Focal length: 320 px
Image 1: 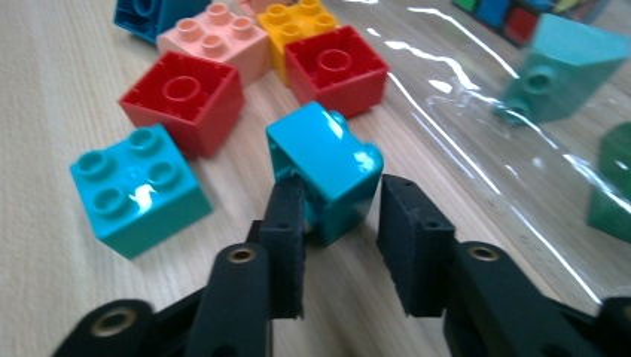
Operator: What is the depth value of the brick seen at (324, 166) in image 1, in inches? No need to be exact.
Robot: 3
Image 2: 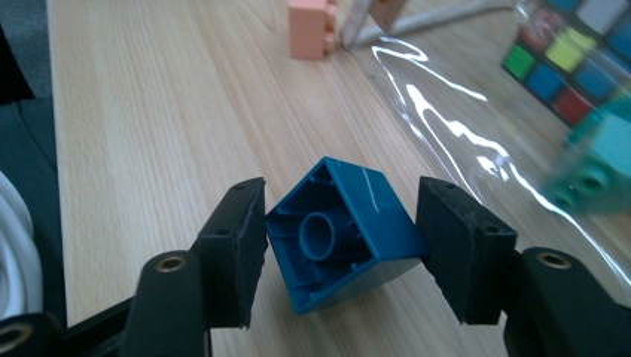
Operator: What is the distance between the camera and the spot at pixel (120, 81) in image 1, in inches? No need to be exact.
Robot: 6
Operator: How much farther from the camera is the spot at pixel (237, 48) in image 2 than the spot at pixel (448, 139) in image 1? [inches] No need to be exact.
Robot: 2
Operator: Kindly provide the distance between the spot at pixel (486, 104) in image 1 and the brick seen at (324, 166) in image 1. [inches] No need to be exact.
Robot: 4
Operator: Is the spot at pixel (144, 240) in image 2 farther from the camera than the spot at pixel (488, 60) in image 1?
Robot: no
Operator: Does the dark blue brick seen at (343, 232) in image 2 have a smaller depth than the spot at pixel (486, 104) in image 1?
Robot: yes
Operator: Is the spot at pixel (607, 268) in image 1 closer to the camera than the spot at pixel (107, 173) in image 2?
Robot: yes
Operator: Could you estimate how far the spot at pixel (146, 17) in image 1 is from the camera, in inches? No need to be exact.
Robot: 6
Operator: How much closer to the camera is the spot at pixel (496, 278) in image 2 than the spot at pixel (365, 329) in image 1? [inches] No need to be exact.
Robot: 1
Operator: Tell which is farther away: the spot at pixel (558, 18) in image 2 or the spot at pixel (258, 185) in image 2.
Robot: spot at pixel (558, 18) in image 2
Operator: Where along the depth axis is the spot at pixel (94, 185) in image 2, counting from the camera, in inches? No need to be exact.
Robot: 6
